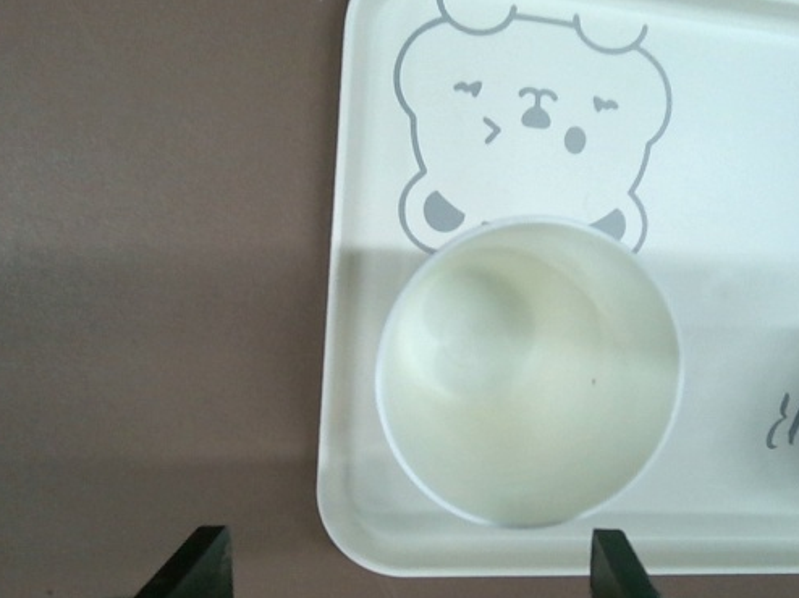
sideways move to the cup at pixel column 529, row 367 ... Right: 4 cm
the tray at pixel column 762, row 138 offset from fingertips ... Right: 13 cm, up: 13 cm, forward: 9 cm
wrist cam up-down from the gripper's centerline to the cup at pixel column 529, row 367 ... Up: 4 cm
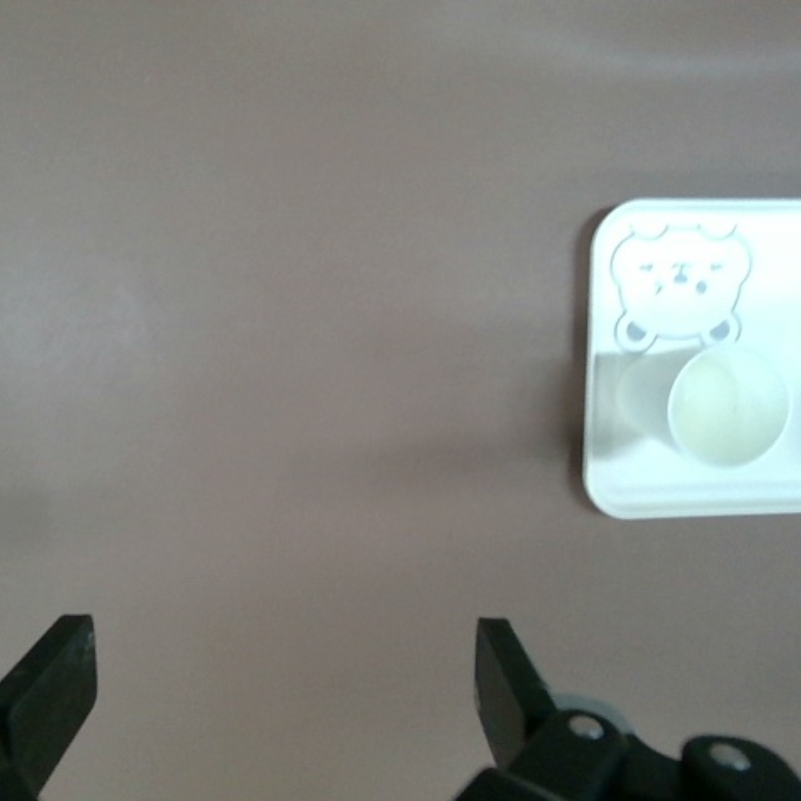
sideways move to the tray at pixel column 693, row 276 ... Right: 27 cm
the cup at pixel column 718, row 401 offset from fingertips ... Right: 27 cm, up: 4 cm, forward: 26 cm
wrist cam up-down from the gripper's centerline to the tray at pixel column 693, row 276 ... Up: 13 cm
